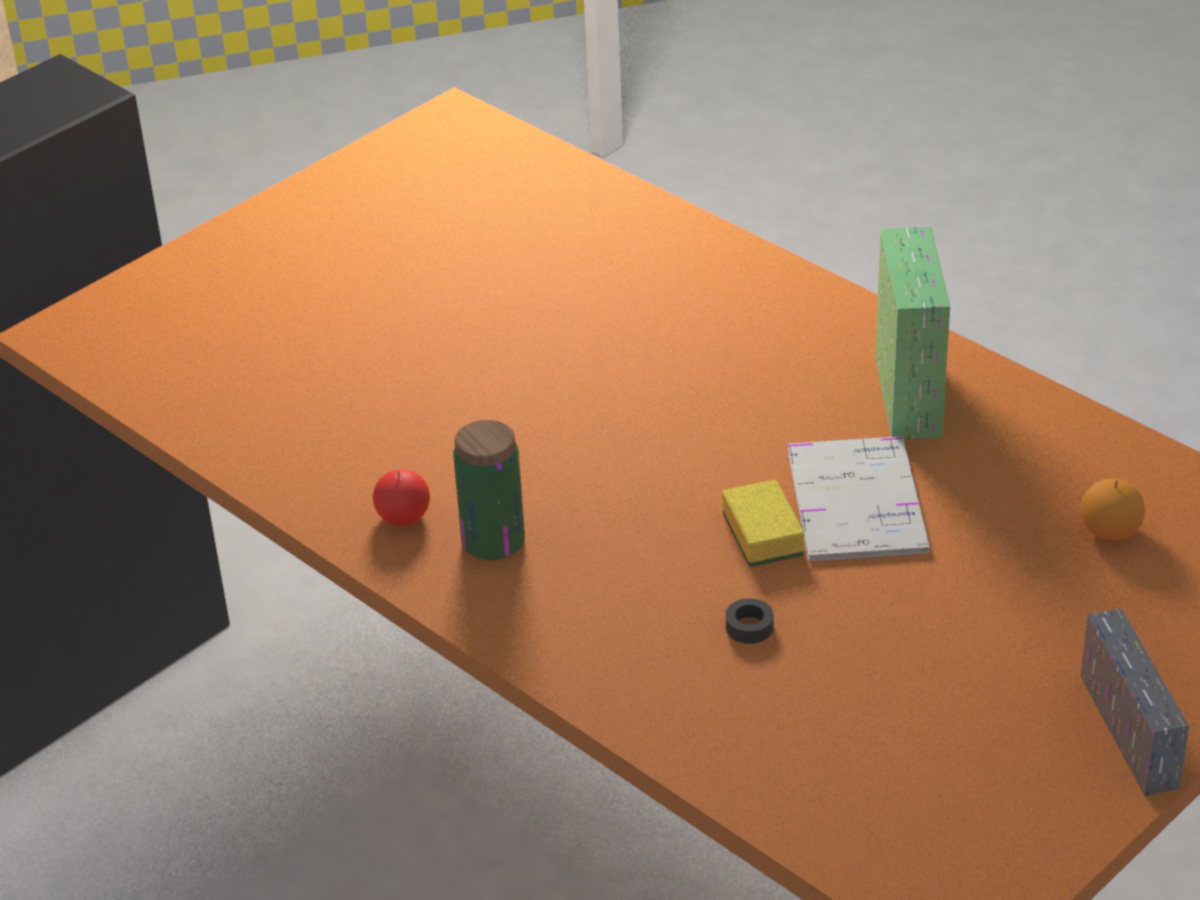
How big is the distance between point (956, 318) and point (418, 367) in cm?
174.0

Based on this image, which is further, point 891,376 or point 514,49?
point 514,49

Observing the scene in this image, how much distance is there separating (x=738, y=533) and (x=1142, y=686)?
0.518 meters

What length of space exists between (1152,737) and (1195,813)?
4.098 feet

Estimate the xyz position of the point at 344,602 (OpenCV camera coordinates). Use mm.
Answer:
(-416, 248, 4054)

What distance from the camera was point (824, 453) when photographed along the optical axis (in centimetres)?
292.7

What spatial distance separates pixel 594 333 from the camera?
3.145 metres

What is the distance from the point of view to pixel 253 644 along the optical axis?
3984mm

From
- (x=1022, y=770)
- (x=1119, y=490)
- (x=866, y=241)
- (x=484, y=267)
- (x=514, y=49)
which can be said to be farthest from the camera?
(x=514, y=49)

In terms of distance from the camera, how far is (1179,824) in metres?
3.614

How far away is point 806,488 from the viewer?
9.443 ft

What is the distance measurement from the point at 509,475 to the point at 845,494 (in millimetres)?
402

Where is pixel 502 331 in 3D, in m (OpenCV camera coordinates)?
(-0.124, -0.150, 3.156)

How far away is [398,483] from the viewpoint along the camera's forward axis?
111.59 inches

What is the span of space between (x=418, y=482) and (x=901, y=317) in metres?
0.583

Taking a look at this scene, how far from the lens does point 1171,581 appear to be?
9.009 ft

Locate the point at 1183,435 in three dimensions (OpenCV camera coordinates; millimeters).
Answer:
(1009, -25, 4306)

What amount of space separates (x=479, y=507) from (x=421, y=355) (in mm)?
416

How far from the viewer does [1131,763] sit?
2522mm

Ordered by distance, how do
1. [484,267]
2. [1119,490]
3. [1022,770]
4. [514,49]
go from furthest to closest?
[514,49]
[484,267]
[1119,490]
[1022,770]

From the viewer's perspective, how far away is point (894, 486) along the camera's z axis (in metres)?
2.875

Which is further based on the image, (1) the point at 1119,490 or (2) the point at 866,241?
(2) the point at 866,241
